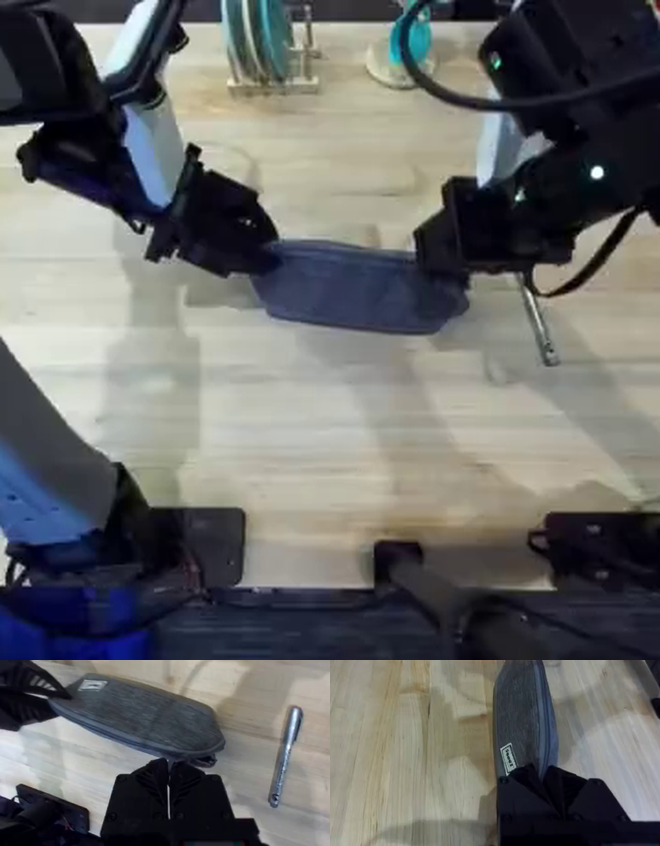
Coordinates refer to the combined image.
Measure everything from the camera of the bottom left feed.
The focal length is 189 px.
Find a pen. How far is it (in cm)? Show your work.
Pixel: (285, 755)
Endpoints: (270, 805), (297, 706)
Apparent span = sqrt((297 - 270)**2 + (805 - 706)**2) = 103 px
True span ~ 14.0 cm
Depth = focal length * true span / apparent span = 189 * 14.0 / 103 = 25.7 cm
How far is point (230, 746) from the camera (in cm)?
27.0
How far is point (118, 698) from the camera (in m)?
0.23
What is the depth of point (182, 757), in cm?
21.8
